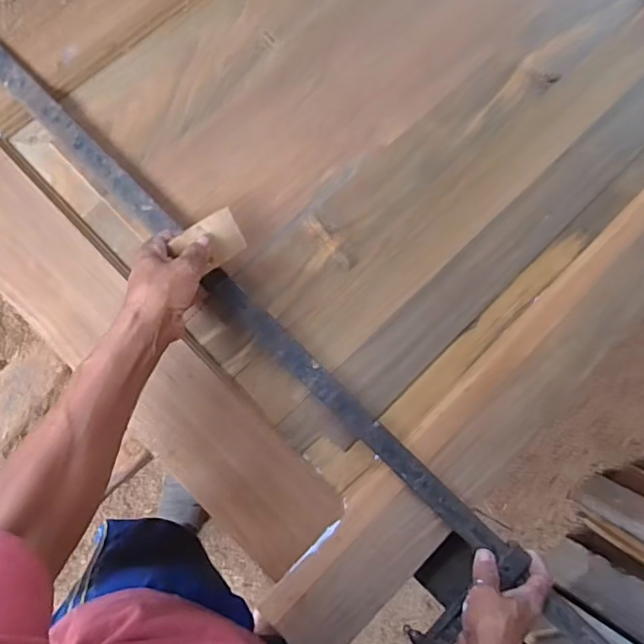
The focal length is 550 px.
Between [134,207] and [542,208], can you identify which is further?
[542,208]

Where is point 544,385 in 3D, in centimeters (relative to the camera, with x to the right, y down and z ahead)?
(26.5, 7.8, 67.1)

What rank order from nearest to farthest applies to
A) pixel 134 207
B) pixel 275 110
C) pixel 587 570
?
pixel 134 207, pixel 275 110, pixel 587 570

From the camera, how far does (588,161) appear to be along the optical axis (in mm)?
765

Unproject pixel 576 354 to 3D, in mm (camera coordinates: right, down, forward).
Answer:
(312, 42, 695)

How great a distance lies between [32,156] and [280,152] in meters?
0.288

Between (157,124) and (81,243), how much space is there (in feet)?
0.571

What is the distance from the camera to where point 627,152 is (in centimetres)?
77.2

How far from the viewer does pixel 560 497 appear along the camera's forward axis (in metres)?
1.445

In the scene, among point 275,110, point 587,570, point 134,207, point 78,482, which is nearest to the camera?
point 78,482

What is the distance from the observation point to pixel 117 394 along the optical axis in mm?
477

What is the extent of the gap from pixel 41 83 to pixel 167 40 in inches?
6.26

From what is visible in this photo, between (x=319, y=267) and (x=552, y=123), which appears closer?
(x=319, y=267)

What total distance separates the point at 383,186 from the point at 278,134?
14.4 cm

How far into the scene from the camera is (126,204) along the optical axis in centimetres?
62.3

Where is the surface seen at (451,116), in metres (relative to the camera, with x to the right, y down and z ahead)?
(0.165, -0.261, 0.743)

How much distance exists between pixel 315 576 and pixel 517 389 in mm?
323

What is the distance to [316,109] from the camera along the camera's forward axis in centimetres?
71.8

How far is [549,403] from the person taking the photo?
2.185ft

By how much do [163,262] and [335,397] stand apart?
9.29 inches

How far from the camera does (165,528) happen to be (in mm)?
869

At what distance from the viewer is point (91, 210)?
641mm
